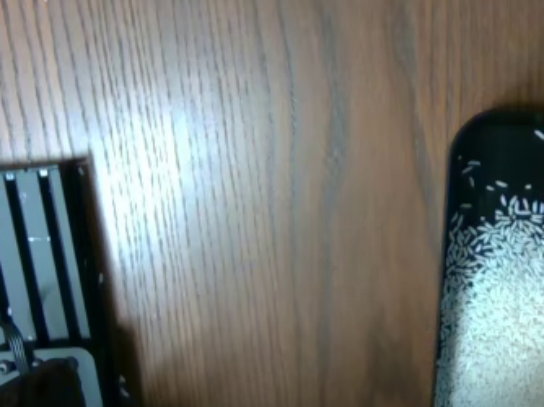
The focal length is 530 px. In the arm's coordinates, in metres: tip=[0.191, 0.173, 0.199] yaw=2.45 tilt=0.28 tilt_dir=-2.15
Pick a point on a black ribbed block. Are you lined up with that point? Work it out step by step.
Black ribbed block: pixel (44, 271)
Spot straight below the gripper: (335, 189)
Gap right in the picture ≈ -0.168 m
Gap up in the picture ≈ -0.048 m
Picture right, in the arm's axes = (cos(yaw), sin(yaw)) = (cos(2.45), sin(2.45)) = (-0.770, 0.638)
Picture up, in the arm's axes = (-sin(yaw), cos(yaw)) = (-0.638, -0.770)
Move = gap right × picture right + gap up × picture up = -0.168 × (-0.770, 0.638) + (-0.048) × (-0.638, -0.770) = (0.160, -0.070) m
Goal = tip + move = (0.191, 0.173) + (0.160, -0.070) = (0.351, 0.103) m
Length of the move = √(0.160² + (-0.070)²) = 0.175 m
Lined up (within 0.02 m)? 0.175 ≥ 0.02, so no
